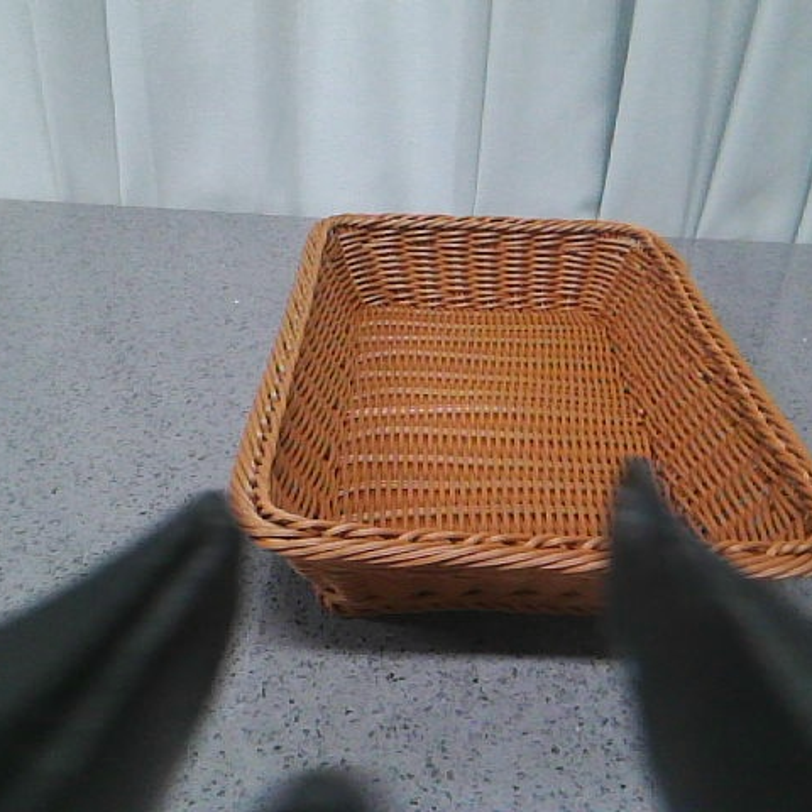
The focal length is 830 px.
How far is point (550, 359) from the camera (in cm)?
53.2
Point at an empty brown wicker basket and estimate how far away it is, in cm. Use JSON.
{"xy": [308, 347], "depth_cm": 44.1}
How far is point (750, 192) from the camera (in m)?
0.765
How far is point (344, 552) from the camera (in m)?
0.292
